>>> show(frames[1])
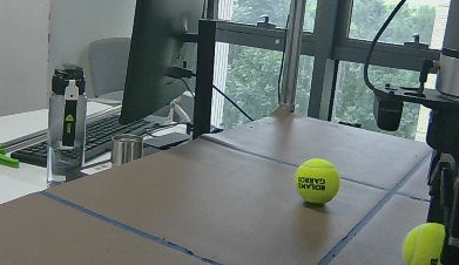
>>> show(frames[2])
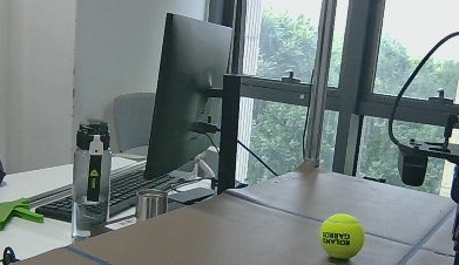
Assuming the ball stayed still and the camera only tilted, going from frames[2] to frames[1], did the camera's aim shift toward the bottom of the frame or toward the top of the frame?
Toward the bottom of the frame.
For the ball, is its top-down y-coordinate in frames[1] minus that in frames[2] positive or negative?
Negative.
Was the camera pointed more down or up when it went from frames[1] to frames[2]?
Up.
